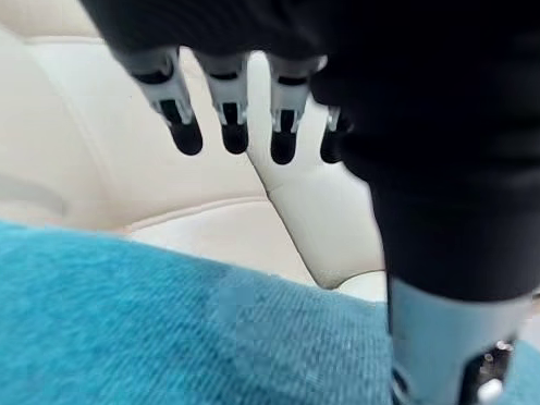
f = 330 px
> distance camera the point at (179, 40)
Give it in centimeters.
It's about 7.3 cm away.
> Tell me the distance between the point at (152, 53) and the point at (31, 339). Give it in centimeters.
I get 9.1 cm.
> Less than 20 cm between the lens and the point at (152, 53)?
Yes.
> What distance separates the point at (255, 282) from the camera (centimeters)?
About 12.1 cm.
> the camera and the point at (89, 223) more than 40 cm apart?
No.
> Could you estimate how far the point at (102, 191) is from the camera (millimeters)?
About 276 mm from the camera.
